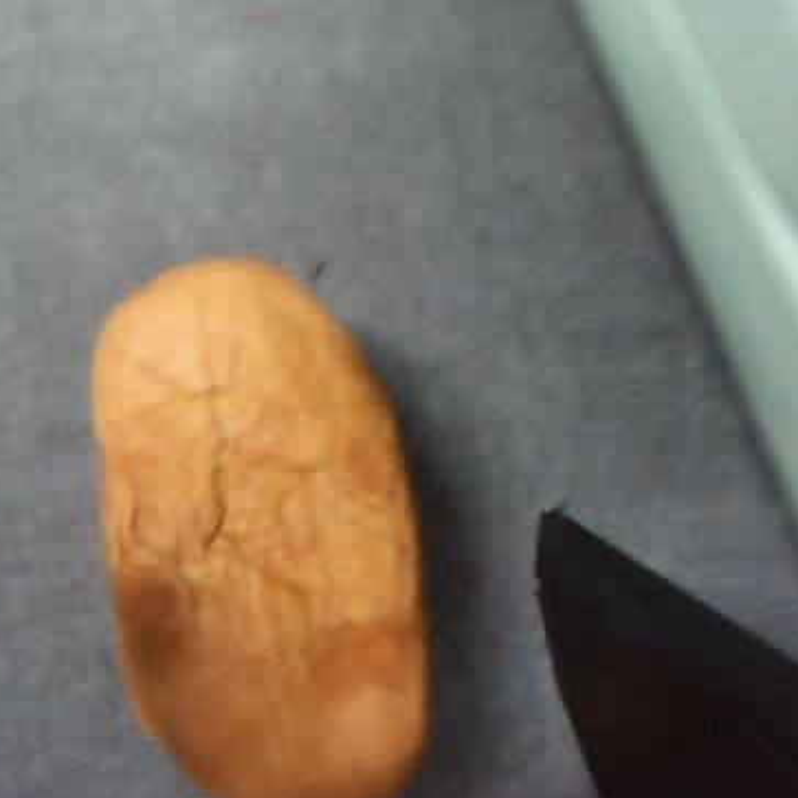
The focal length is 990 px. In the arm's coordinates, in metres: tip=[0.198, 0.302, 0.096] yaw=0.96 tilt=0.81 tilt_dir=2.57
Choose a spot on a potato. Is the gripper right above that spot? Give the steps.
Potato: pixel (258, 522)
Where the gripper would land: (273, 572)
Offset right in the picture ≈ -0.002 m
Offset up in the picture ≈ 0.007 m
Picture right, in the arm's axes = (cos(yaw), sin(yaw)) = (cos(0.96), sin(0.96)) = (0.574, 0.819)
Picture up, in the arm's axes = (-sin(yaw), cos(yaw)) = (-0.819, 0.574)
Move = offset right * picture right + offset up * picture up = -0.002 * (0.574, 0.819) + 0.007 * (-0.819, 0.574) = (-0.007, 0.002) m
New position = tip + move = (0.198, 0.302) + (-0.007, 0.002) = (0.191, 0.304) m
Length of the move = sqrt((-0.007)^2 + 0.002^2) = 0.007 m
Lined up (within 0.02 m)? 0.007 < 0.02, so yes
